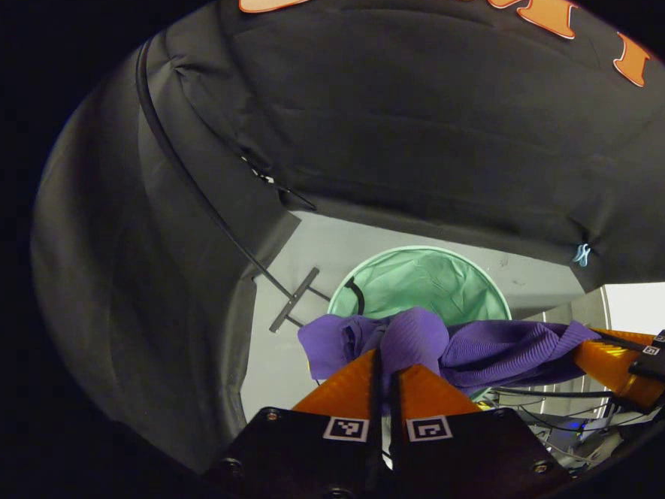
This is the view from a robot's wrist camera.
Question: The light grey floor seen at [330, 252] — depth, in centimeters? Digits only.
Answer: 96.1

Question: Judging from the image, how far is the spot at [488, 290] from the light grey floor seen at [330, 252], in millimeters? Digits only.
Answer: 653

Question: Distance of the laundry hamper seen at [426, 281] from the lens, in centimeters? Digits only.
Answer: 54.0

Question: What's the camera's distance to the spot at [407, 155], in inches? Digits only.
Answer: 23.3

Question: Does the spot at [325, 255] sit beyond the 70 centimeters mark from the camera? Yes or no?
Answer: yes

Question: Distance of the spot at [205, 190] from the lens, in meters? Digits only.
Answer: 0.679

